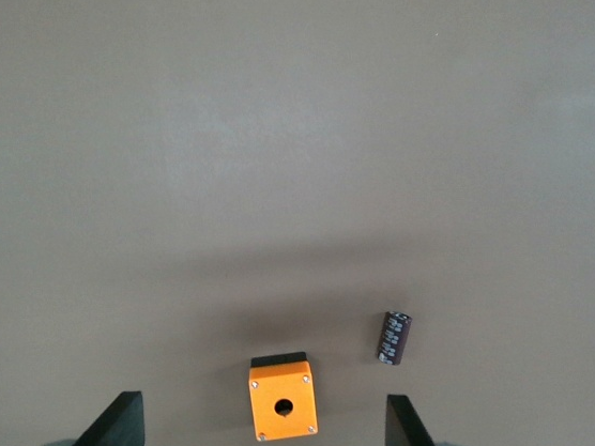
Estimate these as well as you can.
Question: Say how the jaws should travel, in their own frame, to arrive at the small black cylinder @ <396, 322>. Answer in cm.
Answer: The TCP reaches the small black cylinder @ <396, 322> after a tool-frame translation of 13.9 centimetres to the right, 6.5 centimetres down and 34.3 centimetres forward.

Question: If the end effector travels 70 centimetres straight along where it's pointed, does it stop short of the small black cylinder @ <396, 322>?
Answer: No.

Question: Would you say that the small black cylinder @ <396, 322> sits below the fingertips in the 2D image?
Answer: No.

